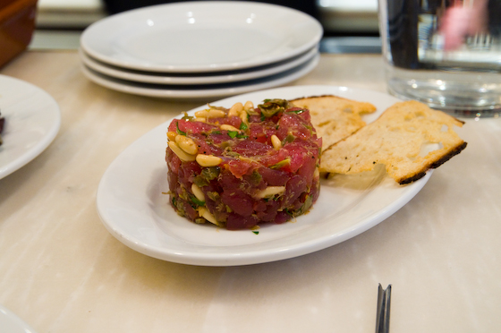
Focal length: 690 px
How wide is the dark food on small plate @ (244, 164) from the gripper's point of view (centimeters)?
8.3 cm
Which is the closer of the two, the toasted bread slice @ (397, 144) or the small white plate @ (242, 247)?
the small white plate
